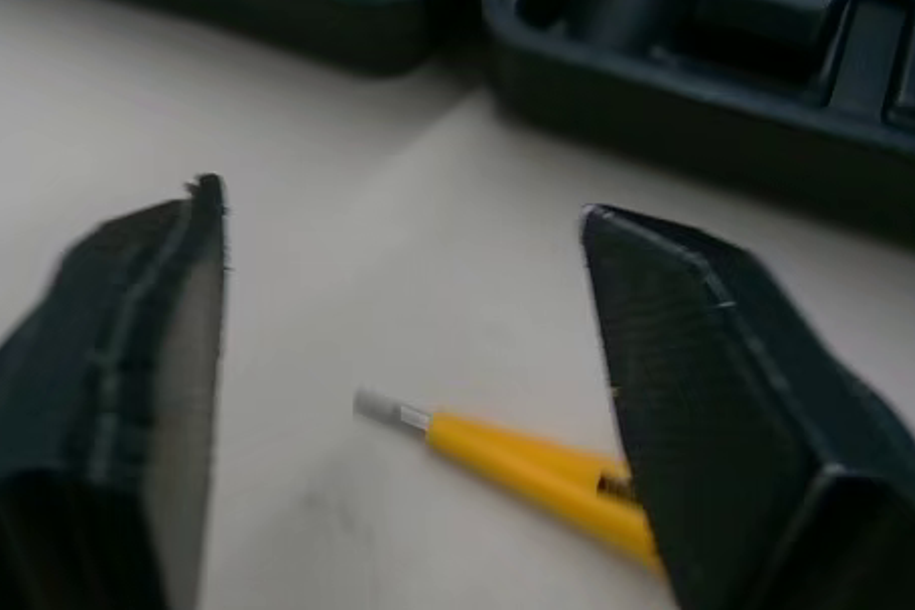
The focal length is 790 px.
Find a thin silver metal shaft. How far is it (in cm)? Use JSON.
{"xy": [381, 407], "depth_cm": 15.3}
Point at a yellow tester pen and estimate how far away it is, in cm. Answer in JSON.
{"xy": [579, 484], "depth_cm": 13.9}
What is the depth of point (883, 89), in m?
0.165
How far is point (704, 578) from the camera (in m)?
0.070
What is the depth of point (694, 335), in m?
0.071
